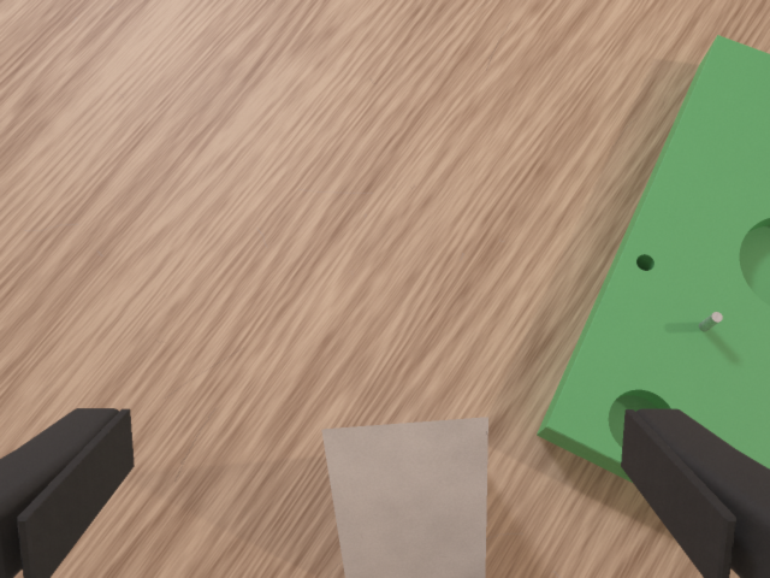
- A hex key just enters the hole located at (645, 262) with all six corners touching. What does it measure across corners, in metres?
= 0.008
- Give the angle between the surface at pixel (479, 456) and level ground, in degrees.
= 53
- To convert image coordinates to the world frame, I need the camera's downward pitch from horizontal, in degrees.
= 70
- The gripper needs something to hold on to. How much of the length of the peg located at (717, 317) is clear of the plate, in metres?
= 0.014
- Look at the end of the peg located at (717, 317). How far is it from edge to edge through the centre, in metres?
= 0.004
